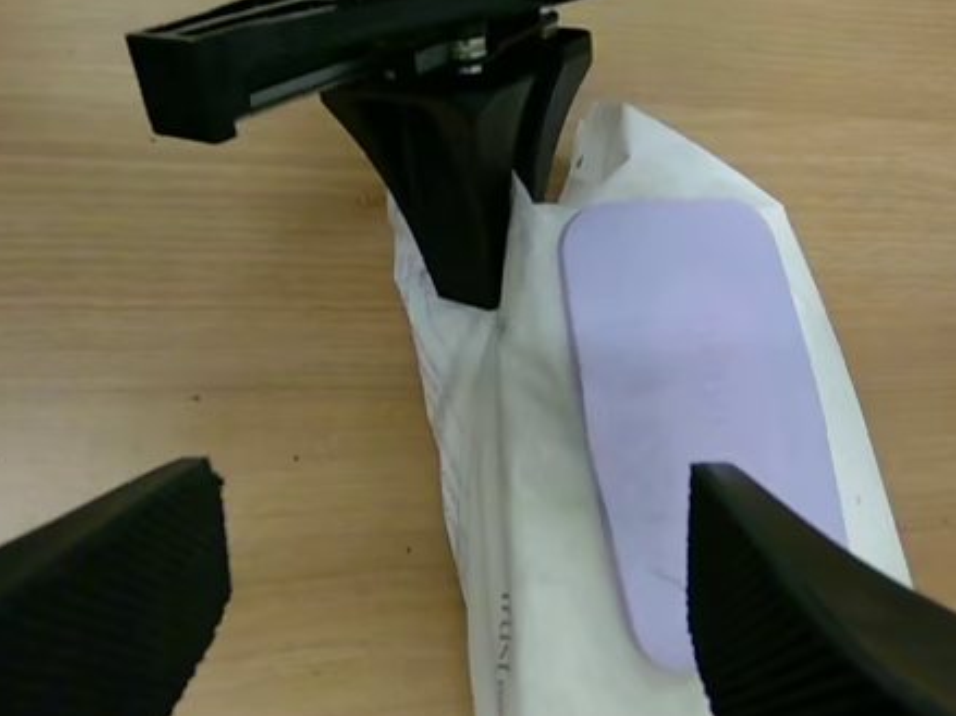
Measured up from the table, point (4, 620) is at 18.0 cm.
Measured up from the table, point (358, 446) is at 0.0 cm.
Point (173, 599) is 14.9 cm above the table.
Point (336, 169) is 0.0 cm above the table.
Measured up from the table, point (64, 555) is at 17.1 cm.
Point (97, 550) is 16.8 cm above the table.
